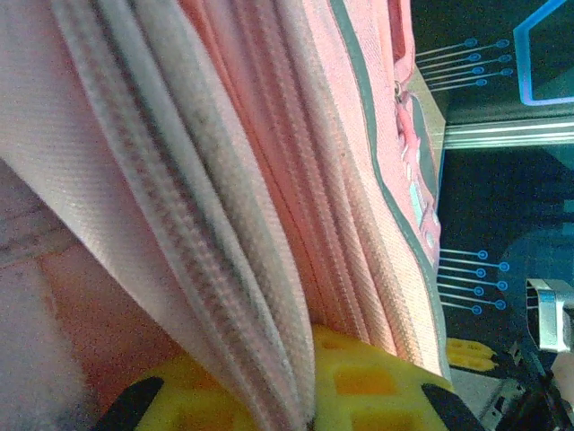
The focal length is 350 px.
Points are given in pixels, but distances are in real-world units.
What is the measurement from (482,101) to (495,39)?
172mm

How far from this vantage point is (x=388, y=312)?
3.24 inches

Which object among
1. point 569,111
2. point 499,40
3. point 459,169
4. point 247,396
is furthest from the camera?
point 459,169

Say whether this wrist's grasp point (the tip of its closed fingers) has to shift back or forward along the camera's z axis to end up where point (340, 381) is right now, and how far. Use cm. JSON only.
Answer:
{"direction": "back", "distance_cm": 3.2}

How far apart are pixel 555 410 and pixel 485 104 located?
596 millimetres

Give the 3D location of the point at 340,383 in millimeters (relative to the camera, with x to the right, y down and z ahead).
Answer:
(9, 29, 61)

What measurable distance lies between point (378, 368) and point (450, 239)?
2.492 feet

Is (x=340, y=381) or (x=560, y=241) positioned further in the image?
(x=560, y=241)

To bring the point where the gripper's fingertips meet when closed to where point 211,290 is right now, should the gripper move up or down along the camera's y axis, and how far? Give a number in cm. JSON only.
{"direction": "up", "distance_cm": 2.2}

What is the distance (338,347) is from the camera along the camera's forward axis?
76 mm

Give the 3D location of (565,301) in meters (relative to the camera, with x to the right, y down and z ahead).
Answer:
(0.175, 0.054, 0.217)

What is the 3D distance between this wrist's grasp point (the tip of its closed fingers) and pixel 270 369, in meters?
0.037

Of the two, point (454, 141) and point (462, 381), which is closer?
point (462, 381)

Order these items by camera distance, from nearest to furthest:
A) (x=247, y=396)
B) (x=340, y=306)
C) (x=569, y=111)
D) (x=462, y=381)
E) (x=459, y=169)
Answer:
1. (x=247, y=396)
2. (x=340, y=306)
3. (x=462, y=381)
4. (x=569, y=111)
5. (x=459, y=169)

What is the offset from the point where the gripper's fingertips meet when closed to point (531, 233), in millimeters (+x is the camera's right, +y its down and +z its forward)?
(469, 2, 572)

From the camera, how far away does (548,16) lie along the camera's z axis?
44.2cm

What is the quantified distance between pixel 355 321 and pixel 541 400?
226mm

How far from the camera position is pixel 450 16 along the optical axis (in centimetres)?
47.1

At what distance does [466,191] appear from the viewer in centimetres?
75.1

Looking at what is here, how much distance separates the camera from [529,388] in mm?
224

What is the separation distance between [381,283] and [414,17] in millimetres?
522

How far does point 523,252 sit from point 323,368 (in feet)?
2.464

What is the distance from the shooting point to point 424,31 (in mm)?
507

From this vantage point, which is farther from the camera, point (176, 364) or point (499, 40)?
point (499, 40)

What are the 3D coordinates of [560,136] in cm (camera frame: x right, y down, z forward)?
(52.2, -15.0, 65.7)

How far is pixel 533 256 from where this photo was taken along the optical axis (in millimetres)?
655

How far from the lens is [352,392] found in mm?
59
